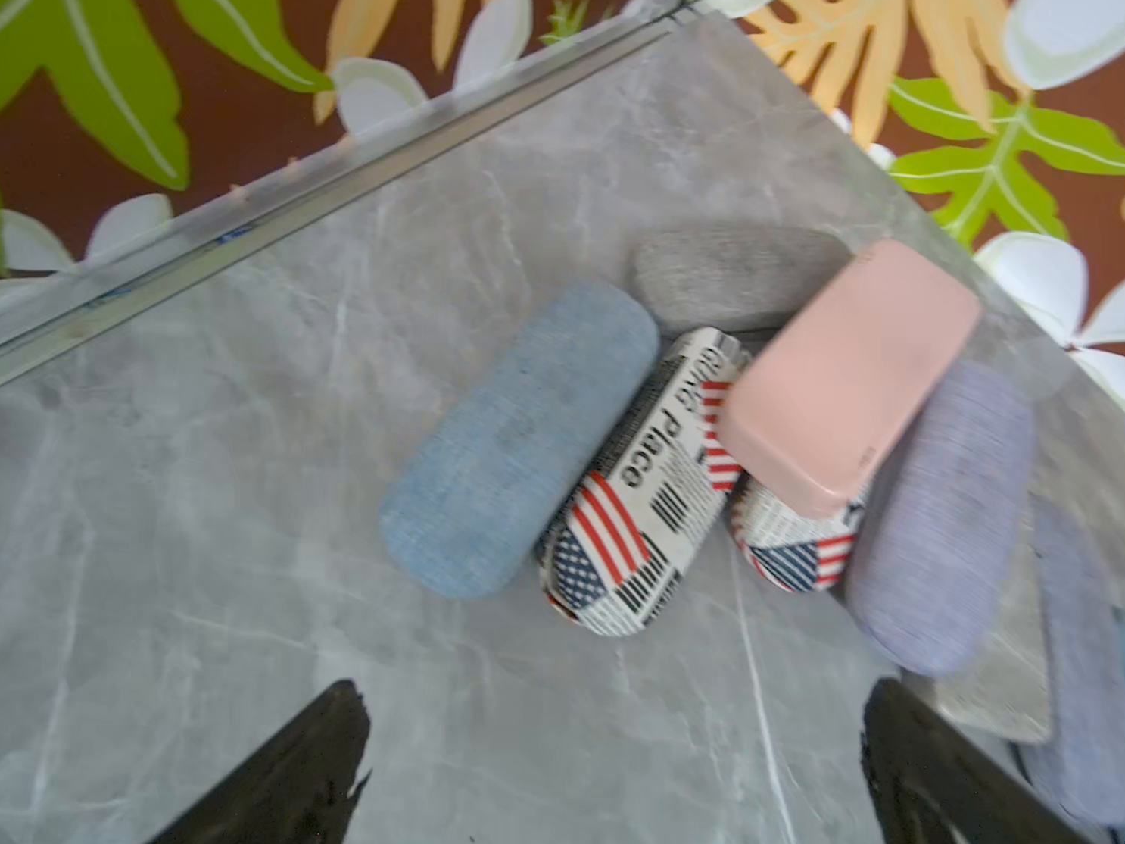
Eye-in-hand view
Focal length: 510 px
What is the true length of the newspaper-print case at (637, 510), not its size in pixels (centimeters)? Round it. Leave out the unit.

16

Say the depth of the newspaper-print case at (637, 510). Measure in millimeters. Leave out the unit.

222

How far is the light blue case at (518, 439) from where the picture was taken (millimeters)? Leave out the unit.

213

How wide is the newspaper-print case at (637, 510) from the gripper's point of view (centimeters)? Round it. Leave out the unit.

6

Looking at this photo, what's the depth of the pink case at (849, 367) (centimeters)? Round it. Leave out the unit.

24

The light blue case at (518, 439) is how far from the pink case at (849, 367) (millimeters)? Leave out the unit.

158

